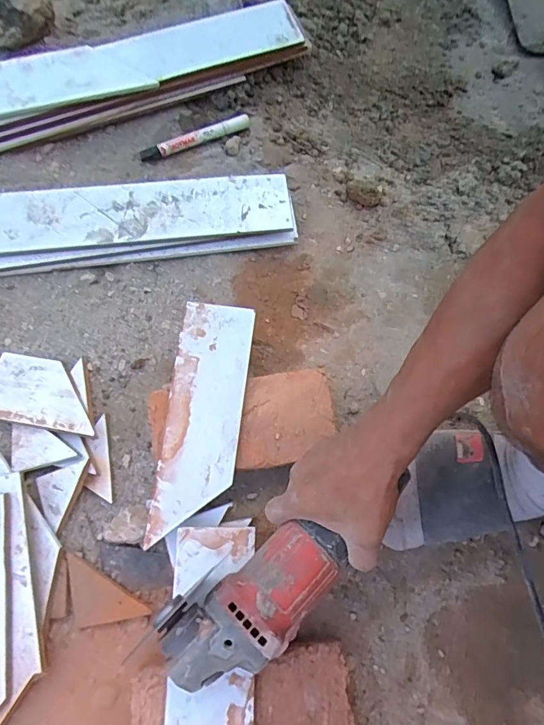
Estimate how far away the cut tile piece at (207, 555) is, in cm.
42.9
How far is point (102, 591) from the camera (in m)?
0.446
